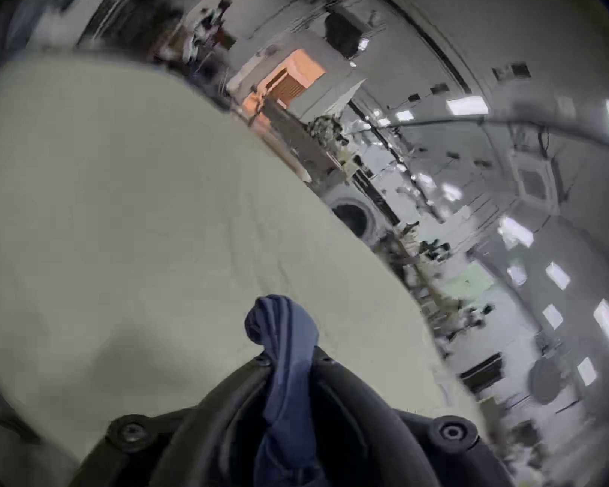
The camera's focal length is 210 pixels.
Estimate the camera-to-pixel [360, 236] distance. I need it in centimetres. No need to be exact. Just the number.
181

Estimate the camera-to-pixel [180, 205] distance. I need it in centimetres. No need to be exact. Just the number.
30

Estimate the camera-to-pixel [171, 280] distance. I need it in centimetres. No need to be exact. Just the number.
22

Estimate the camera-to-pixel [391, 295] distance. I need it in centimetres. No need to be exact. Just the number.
100

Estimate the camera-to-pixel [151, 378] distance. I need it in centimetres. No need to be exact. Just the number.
14

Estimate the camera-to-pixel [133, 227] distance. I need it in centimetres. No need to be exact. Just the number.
21

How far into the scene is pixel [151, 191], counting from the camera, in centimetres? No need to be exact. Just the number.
26

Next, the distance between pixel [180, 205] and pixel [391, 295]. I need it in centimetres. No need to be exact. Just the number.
100

